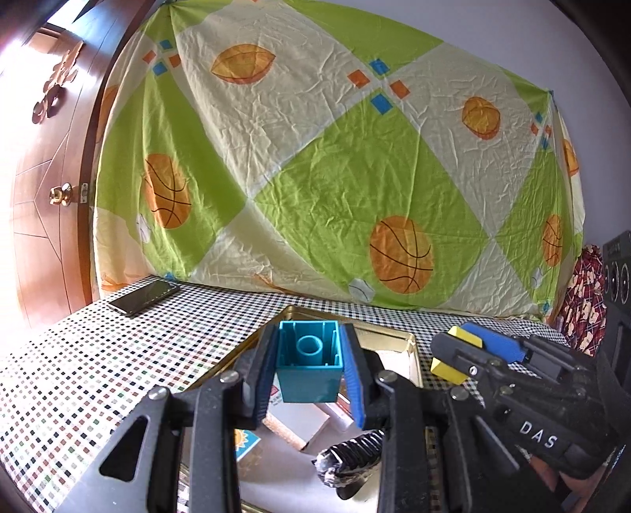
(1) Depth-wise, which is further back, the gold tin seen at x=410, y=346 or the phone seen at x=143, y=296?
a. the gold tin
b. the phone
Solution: b
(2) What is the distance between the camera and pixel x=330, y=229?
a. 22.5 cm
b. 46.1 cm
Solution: b
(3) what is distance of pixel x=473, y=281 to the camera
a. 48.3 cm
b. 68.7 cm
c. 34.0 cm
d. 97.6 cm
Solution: a
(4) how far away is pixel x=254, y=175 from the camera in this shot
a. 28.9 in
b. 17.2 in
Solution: b
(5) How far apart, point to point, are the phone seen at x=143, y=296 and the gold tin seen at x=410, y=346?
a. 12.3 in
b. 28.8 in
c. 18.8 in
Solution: c
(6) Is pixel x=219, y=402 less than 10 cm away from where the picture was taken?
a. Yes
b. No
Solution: a
